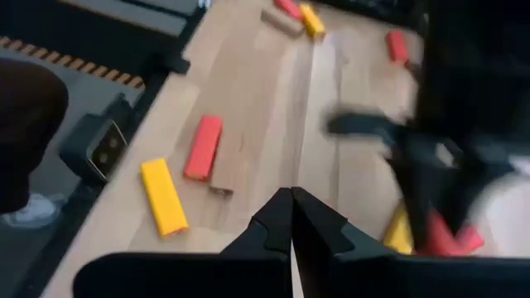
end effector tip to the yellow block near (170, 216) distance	16.2 cm
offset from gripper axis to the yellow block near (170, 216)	left: 9.5 cm and down: 8.1 cm
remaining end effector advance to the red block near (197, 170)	14.5 cm
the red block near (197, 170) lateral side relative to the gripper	left
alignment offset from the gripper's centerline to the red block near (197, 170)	left: 7.9 cm and down: 5.5 cm
